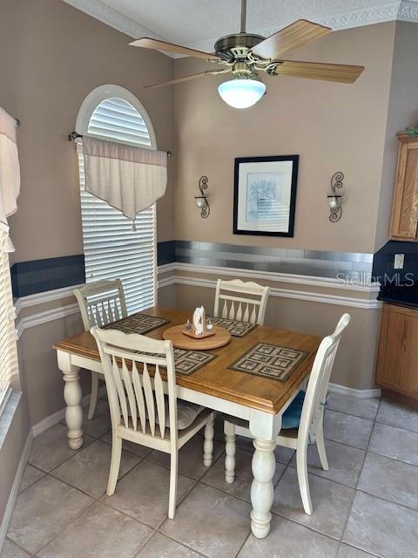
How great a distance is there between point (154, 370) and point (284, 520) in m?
1.06

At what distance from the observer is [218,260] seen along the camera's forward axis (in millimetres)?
3939

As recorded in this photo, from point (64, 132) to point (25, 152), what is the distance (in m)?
0.37

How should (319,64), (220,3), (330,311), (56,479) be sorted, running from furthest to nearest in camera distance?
(330,311)
(220,3)
(56,479)
(319,64)

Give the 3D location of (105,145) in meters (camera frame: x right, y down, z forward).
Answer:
(-0.81, -1.05, 2.99)

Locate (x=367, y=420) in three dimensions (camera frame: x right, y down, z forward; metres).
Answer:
(1.26, 1.12, 3.03)

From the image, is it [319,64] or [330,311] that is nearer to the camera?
[319,64]

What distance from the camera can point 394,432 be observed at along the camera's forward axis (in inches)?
113

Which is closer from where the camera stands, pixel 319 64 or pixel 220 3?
pixel 319 64

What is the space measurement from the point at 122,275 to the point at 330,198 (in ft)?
6.31

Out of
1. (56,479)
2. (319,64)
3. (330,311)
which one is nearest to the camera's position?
(319,64)

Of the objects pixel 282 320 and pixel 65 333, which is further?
pixel 282 320

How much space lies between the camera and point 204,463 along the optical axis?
249 centimetres

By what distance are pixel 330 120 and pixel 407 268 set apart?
142 centimetres

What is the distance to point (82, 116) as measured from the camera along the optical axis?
286 cm

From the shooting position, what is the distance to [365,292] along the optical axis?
3242 millimetres

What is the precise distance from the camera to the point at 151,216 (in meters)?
3.76

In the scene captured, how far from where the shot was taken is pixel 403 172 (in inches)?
120

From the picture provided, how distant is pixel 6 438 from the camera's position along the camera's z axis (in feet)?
6.68

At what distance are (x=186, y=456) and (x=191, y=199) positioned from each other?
2477 mm

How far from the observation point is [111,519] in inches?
80.8

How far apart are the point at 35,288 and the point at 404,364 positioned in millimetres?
2935

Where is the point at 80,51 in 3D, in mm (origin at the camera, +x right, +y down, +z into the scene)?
(-945, -1675, 2814)
